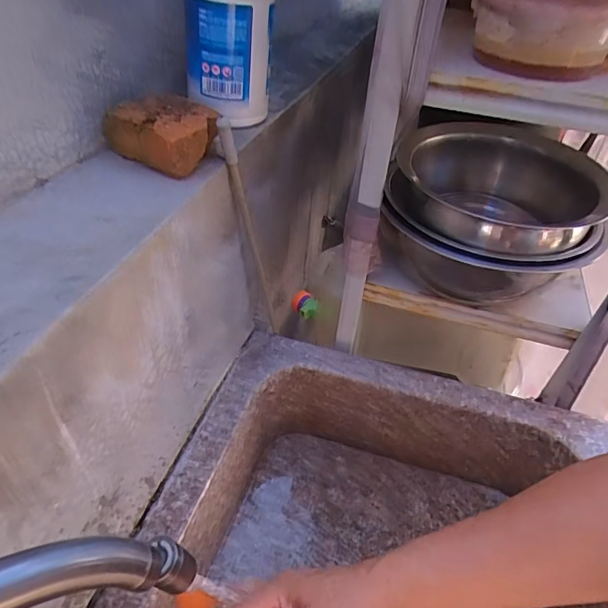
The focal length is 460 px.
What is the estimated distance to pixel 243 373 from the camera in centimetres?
66.5

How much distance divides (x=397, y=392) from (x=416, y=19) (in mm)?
453

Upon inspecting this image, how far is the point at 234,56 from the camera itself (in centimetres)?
51.0

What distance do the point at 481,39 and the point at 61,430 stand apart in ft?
1.772

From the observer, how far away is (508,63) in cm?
46.0

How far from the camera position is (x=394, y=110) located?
0.487 m

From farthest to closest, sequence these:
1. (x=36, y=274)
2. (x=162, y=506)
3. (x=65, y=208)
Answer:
(x=162, y=506), (x=65, y=208), (x=36, y=274)

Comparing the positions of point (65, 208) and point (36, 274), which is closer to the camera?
point (36, 274)

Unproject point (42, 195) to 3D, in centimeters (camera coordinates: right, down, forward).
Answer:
(-22.9, -9.5, 40.3)

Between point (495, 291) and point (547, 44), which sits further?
point (495, 291)

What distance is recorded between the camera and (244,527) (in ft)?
2.204

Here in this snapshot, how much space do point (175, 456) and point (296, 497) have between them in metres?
0.234

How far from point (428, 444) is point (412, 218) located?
0.355 m

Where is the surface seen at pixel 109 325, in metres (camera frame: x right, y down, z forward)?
(-0.153, 0.017, 0.363)

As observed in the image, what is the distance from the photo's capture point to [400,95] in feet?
1.549

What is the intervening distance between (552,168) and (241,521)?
0.675 m

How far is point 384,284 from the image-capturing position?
0.643m

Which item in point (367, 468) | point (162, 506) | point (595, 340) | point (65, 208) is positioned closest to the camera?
point (65, 208)

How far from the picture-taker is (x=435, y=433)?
0.686 metres

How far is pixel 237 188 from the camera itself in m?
0.527

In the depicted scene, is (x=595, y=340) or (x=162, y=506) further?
(x=595, y=340)

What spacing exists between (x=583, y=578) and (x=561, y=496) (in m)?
0.050

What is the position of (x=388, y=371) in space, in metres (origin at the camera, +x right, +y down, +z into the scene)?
(0.124, 0.100, 0.677)
